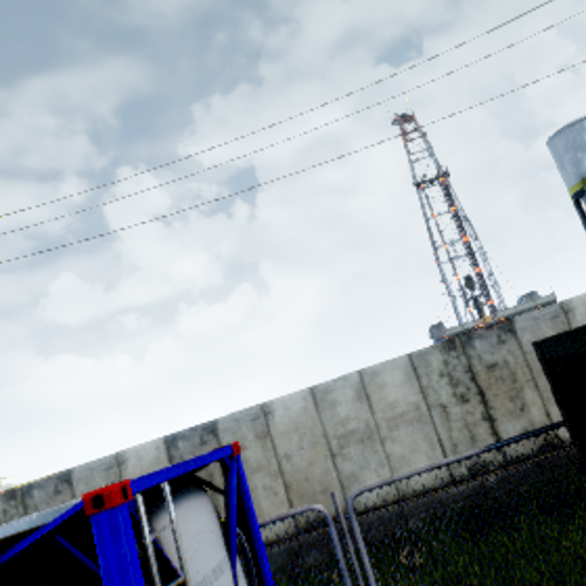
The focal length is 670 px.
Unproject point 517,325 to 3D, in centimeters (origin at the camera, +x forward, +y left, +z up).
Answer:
(1541, -521, -66)

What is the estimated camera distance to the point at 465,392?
50.8 ft

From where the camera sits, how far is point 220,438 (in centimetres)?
1644

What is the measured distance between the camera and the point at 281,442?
1616cm

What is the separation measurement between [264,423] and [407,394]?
3382 mm

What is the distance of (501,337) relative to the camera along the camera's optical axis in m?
15.5

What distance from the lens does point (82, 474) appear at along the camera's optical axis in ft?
55.7

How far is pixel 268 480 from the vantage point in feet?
52.9

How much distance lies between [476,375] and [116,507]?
12.2 m

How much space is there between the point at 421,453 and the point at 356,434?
1.50m

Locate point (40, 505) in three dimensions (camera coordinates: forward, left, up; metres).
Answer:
(17.10, 5.88, -4.84)

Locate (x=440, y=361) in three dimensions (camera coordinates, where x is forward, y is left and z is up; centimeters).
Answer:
(1566, -344, -147)

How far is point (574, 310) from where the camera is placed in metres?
15.2

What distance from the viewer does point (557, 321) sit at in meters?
15.2

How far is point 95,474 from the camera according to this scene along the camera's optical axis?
16933mm
